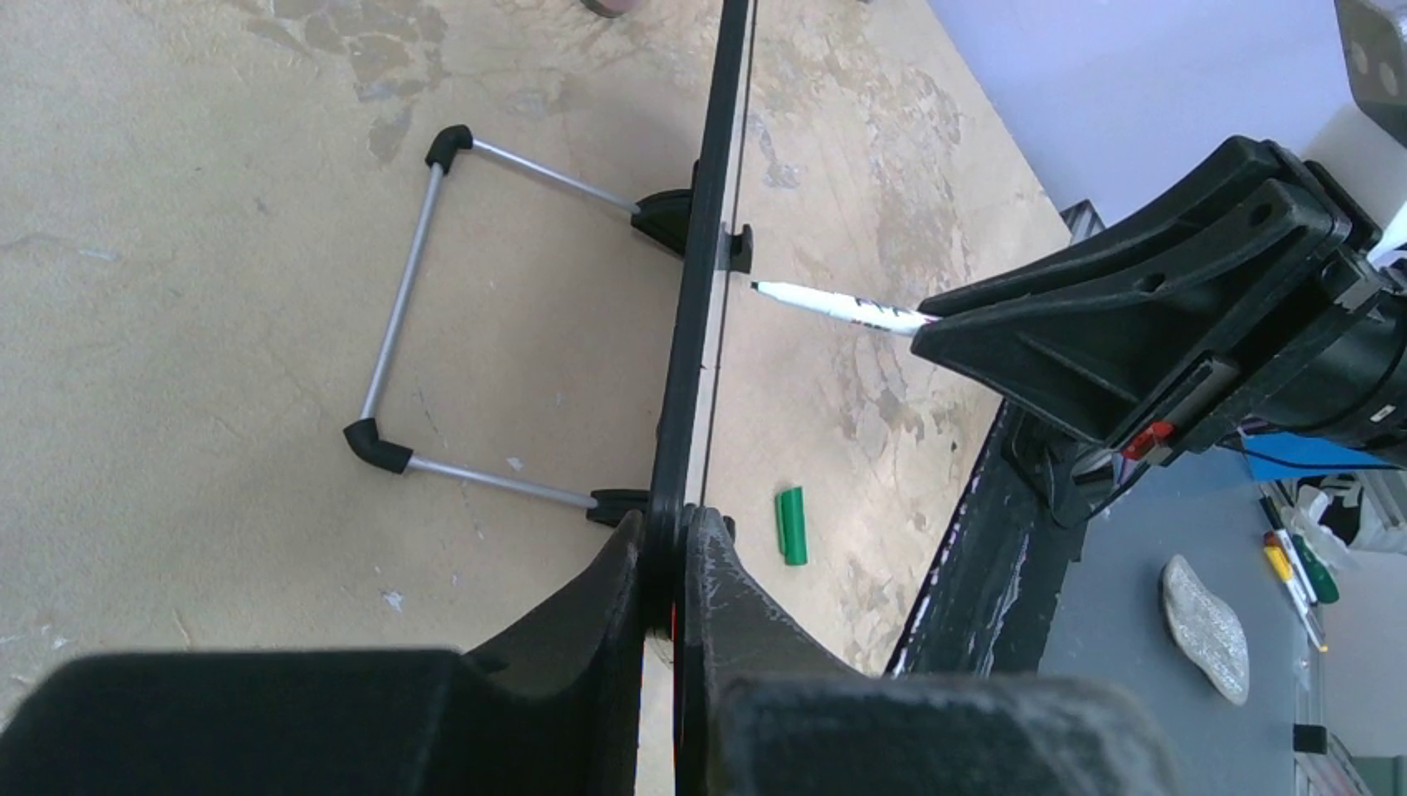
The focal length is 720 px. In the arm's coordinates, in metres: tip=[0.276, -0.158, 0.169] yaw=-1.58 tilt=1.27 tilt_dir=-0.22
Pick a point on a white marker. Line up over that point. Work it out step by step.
White marker: at (837, 305)
Spot straight below the gripper: (452, 594)
Offset right in the image ≈ 0.101 m
Offset up in the image ≈ 0.105 m
Image right, in the arm's axes = (cos(yaw), sin(yaw)) = (cos(-1.58), sin(-1.58)) = (-0.009, -1.000)
Image up, in the arm's axes = (-sin(yaw), cos(yaw)) = (1.000, -0.009)
Move = offset right × image right + offset up × image up = 0.101 × (-0.009, -1.000) + 0.105 × (1.000, -0.009) = (0.104, -0.102) m
New position = tip + move = (0.276, -0.158) + (0.104, -0.102) = (0.380, -0.260) m
Length of the move = √(0.104² + (-0.102)²) = 0.146 m
Already lined up (within 0.02 m)? 0.146 ≥ 0.02, so no
